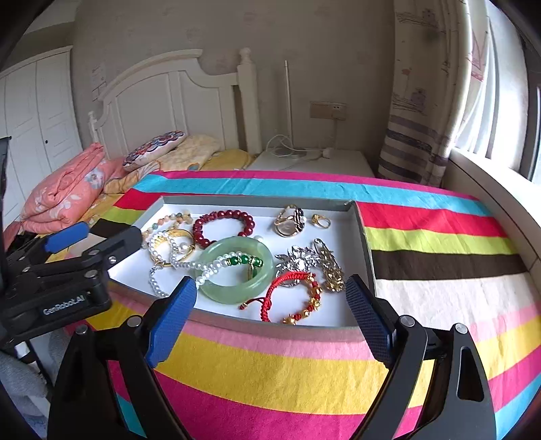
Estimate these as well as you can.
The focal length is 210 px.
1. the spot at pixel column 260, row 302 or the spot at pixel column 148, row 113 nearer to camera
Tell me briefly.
The spot at pixel column 260, row 302 is closer.
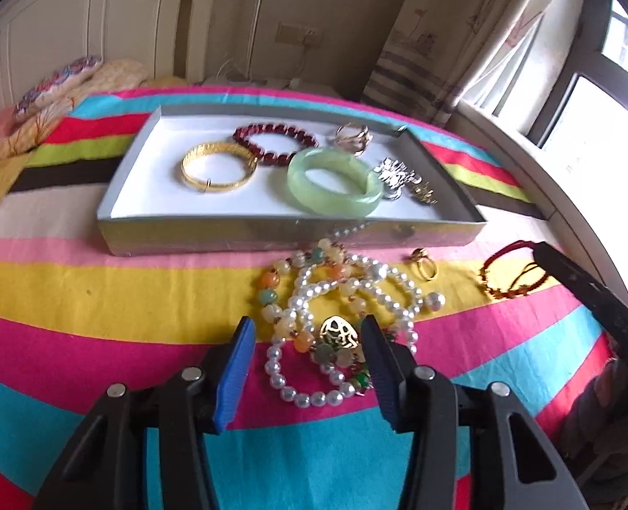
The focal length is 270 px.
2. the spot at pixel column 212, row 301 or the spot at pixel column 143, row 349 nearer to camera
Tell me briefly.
The spot at pixel column 143, row 349 is closer.
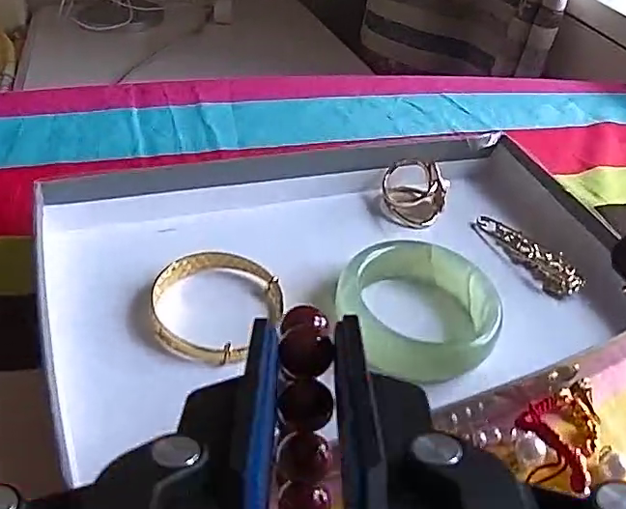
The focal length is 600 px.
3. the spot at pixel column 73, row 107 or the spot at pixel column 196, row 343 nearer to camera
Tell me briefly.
The spot at pixel column 196, row 343 is closer.
